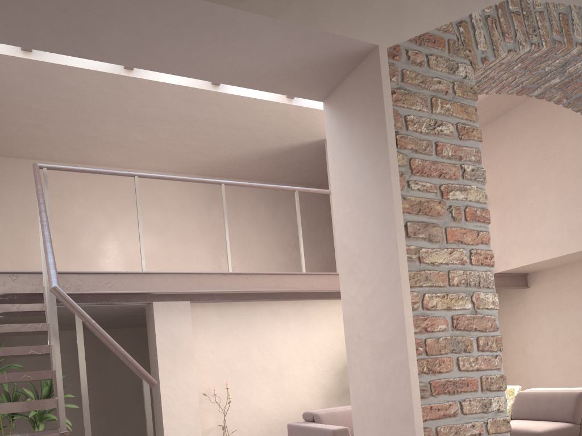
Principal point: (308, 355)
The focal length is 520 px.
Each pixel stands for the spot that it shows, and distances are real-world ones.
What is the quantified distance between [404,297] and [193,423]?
429cm

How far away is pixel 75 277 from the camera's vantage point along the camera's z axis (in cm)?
466

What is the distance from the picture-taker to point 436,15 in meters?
1.86

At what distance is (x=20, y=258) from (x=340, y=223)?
6128 mm

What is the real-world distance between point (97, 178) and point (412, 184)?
21.8 feet

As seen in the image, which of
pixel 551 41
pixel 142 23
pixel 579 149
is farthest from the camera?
pixel 579 149

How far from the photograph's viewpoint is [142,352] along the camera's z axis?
7.91 m

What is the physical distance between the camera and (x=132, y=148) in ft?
22.2

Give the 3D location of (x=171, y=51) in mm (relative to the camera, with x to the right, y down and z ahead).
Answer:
(-441, -982, 1665)

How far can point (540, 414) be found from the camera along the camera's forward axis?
214 inches

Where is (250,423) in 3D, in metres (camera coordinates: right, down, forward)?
(-0.69, 0.81, 6.10)

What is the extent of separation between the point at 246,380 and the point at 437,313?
4500 millimetres

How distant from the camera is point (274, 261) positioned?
8.38 meters

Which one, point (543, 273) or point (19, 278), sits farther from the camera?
point (543, 273)

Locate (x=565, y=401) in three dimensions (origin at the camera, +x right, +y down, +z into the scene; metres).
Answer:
(2.62, 0.47, 5.26)

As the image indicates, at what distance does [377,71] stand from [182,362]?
14.1 ft

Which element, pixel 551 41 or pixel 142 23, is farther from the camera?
pixel 551 41

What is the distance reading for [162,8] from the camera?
147cm

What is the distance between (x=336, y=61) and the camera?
5.91ft

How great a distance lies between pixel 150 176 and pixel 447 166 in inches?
155

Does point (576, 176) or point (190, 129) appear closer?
point (576, 176)

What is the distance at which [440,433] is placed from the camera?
1.75 m

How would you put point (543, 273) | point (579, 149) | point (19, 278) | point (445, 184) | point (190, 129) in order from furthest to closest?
point (543, 273)
point (190, 129)
point (579, 149)
point (19, 278)
point (445, 184)
